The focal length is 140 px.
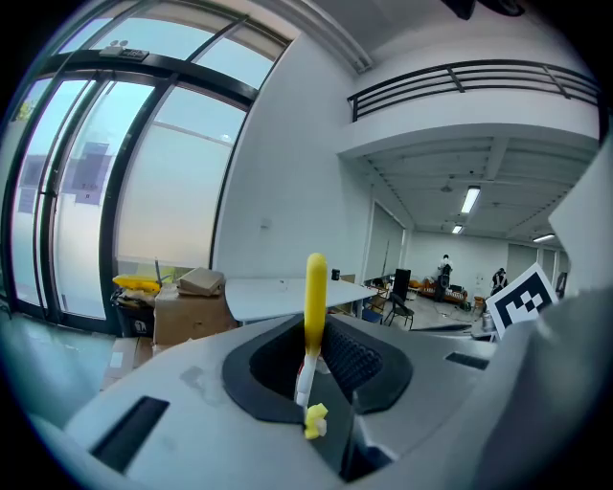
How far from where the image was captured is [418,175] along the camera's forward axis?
77.74 inches

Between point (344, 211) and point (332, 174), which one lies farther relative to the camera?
point (344, 211)

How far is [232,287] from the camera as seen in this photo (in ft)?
2.772

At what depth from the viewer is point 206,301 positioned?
2.179 feet

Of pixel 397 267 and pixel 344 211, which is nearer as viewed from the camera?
pixel 344 211

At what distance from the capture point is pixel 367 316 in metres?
1.994

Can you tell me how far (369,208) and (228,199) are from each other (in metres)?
2.224

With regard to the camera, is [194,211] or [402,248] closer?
[194,211]

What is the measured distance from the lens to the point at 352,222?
207.0 centimetres

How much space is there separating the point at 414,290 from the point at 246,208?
528.8cm

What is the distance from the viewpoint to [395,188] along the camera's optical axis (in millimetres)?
2685

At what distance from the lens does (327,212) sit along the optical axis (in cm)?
166.8

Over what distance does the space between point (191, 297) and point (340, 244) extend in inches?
66.52

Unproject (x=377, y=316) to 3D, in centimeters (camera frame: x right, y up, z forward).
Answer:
(109.7, -112.4, 201.8)

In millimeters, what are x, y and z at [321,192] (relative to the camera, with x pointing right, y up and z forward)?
(149, 590, 1570)

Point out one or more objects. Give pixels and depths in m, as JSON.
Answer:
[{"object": "brush", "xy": [313, 286], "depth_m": 0.088}]

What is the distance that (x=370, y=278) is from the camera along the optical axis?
3.095m

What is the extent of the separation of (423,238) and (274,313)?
5.806m
